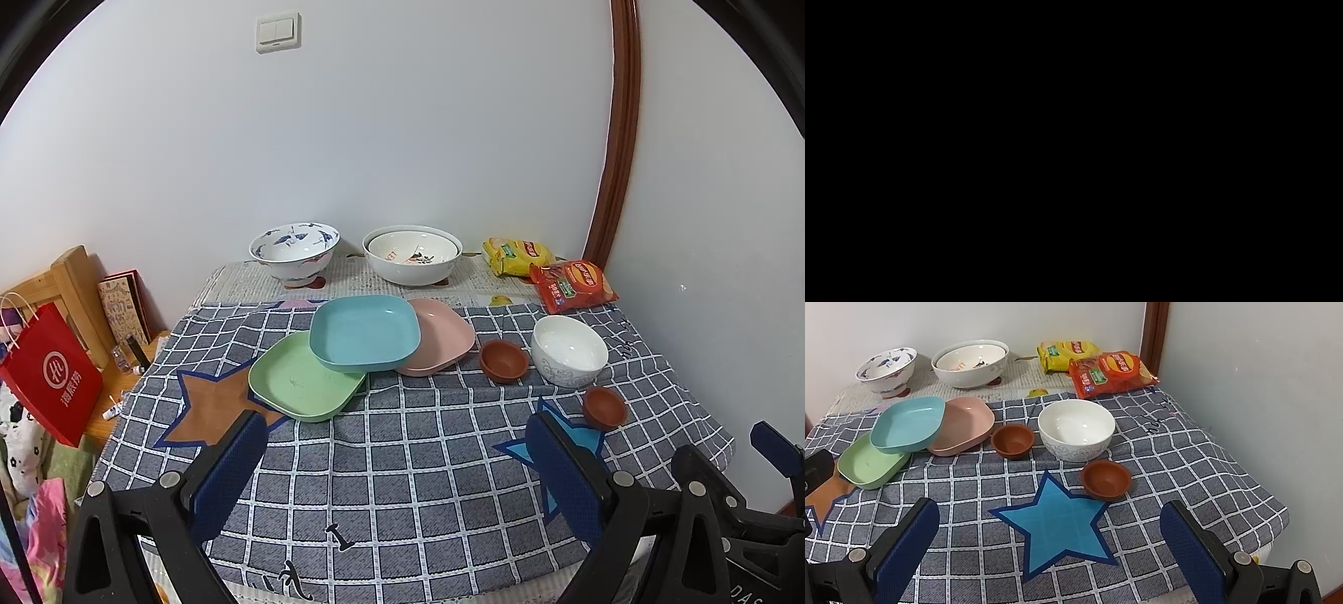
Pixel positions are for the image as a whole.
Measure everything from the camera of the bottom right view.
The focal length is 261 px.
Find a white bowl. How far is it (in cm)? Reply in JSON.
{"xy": [1075, 429], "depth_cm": 45.4}
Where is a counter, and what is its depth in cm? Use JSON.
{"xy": [978, 586], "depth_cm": 25.9}
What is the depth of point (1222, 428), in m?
0.54
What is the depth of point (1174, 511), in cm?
9.4
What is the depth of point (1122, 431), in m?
0.47
